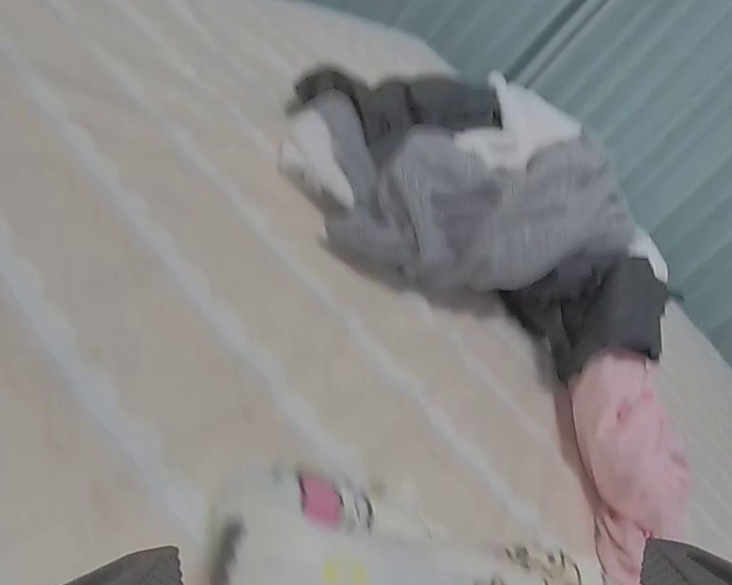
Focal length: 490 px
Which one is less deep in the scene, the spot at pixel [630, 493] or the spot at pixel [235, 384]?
The spot at pixel [235, 384]
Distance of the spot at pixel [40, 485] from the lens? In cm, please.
~14.4 cm
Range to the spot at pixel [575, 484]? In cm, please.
~32.6 cm
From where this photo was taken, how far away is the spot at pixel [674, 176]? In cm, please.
~127.9 cm
